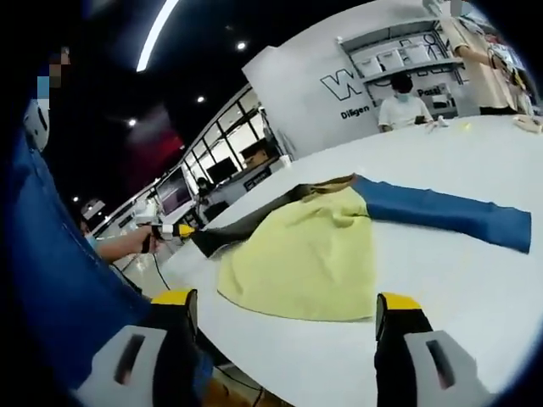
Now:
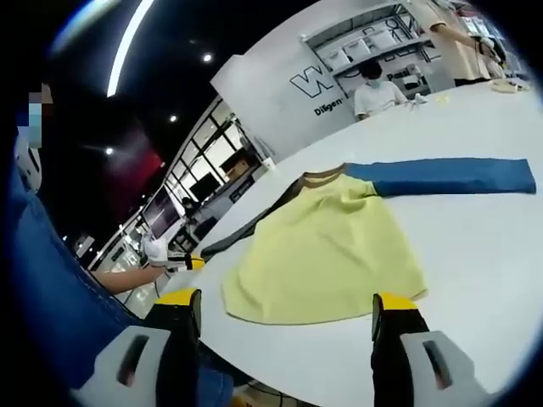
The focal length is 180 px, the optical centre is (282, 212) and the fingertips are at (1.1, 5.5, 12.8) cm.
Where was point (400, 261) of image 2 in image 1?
[360, 284]
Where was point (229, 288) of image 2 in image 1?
[222, 269]
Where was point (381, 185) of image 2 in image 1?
[373, 208]
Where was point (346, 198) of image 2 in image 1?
[337, 214]
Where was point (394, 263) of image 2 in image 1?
[355, 284]
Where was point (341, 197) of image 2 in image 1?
[333, 212]
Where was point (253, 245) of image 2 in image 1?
[250, 237]
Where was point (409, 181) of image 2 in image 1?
[403, 210]
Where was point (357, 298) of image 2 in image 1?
[316, 305]
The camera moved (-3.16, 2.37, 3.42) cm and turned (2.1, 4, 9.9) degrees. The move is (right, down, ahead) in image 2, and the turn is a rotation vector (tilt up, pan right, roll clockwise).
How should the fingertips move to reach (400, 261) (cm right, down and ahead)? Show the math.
Same point in image 1: (360, 284)
Lens distortion: too large to triangulate
Depth by eye ≈ 16.6 cm
Right of the camera ≈ 13.4 cm
Down from the camera ≈ 5.6 cm
From the fingertips = (right, down, depth) - fingertips = (13.4, 5.6, 16.6) - (1.1, 5.5, 12.8) = (12.3, 0.1, 3.8) cm
Would closing now pinch that exact spot? no
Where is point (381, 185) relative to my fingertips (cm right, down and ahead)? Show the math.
Same point in image 1: (373, 208)
Lens distortion: too large to triangulate
Depth by eye ≈ 27.0 cm
Right of the camera ≈ 16.8 cm
Down from the camera ≈ -4.6 cm
From the fingertips = (right, down, depth) - fingertips = (16.8, -4.6, 27.0) - (1.1, 5.5, 12.8) = (15.7, -10.1, 14.2) cm
Would closing now pinch that exact spot? no
